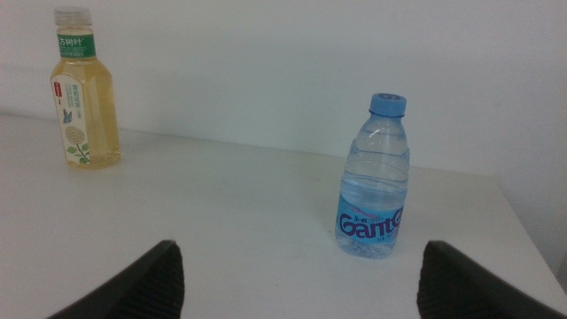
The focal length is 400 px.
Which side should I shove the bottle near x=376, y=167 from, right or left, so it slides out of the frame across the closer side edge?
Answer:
left
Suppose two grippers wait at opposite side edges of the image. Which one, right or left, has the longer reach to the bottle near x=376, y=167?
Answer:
left
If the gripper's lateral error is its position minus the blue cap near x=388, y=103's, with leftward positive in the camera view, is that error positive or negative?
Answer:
positive
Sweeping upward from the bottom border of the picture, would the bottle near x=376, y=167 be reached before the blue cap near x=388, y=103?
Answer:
yes
